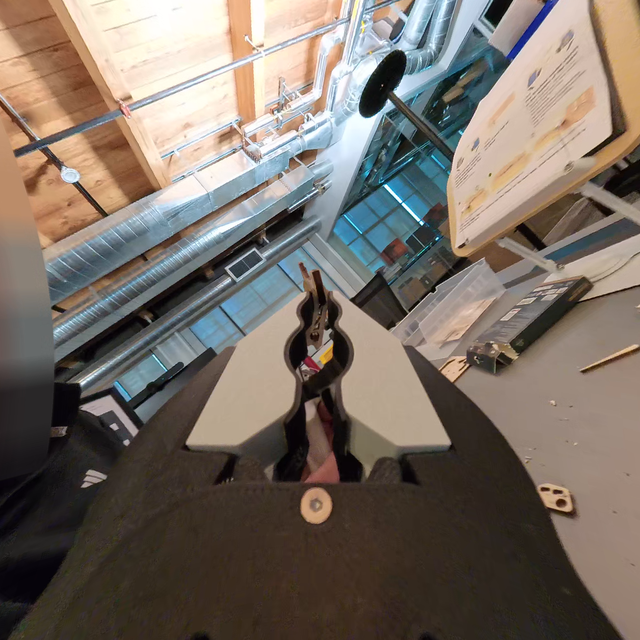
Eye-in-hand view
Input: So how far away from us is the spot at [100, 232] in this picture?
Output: 2.396 m
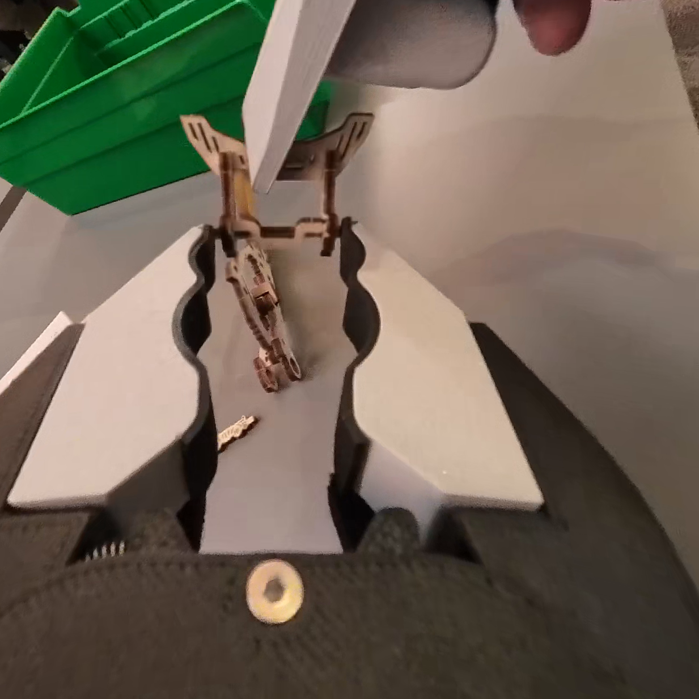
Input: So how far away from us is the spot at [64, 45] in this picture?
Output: 0.376 m
